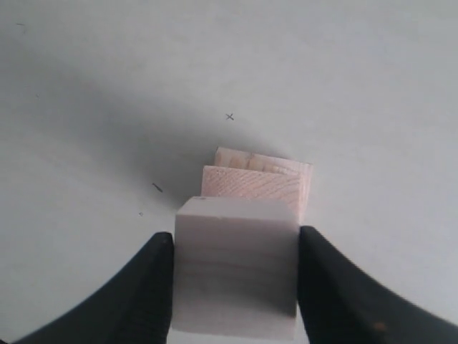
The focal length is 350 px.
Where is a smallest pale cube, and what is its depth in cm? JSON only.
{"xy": [236, 276], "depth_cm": 11.4}
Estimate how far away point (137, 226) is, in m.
0.373
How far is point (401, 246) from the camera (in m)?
0.347
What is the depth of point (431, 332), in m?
0.061
